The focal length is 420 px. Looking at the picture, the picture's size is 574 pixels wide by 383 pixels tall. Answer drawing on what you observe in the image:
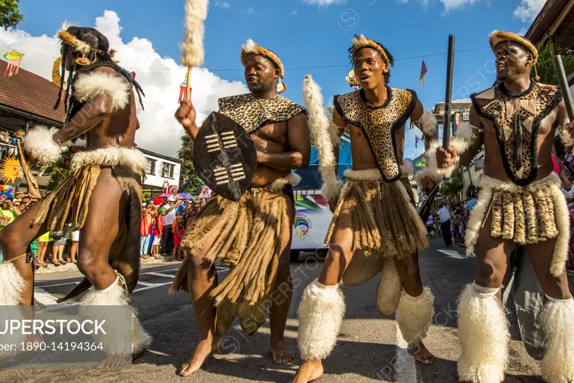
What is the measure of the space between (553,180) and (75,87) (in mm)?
3019

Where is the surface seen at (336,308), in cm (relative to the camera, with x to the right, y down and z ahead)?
(29, 68, 249)

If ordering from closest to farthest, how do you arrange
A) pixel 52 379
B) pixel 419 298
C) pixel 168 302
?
pixel 52 379 < pixel 419 298 < pixel 168 302

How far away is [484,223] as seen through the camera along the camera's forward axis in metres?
2.55

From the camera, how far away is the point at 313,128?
2.89 meters

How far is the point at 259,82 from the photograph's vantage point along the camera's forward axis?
3.11 meters

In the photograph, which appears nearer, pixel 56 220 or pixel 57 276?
pixel 56 220

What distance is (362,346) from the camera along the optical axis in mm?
3106

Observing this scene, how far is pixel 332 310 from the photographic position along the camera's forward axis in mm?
2482

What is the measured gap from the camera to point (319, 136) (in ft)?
9.40

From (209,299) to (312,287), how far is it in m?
0.73

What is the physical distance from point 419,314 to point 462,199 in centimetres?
3154

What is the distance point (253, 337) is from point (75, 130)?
2025 millimetres

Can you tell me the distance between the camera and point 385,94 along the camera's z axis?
304 centimetres

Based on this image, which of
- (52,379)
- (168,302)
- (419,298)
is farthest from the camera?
(168,302)

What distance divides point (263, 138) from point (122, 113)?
99 centimetres

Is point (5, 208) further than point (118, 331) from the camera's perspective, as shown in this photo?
Yes

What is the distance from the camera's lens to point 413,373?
2.56 m

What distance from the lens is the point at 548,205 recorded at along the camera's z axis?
2.45 meters

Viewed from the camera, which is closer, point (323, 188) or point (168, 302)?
point (323, 188)

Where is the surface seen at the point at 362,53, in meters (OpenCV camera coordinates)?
(0.53, -0.97, 2.95)

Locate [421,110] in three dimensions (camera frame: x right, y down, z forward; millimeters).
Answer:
(970, -590, 3058)

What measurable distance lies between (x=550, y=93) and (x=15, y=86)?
26963 millimetres
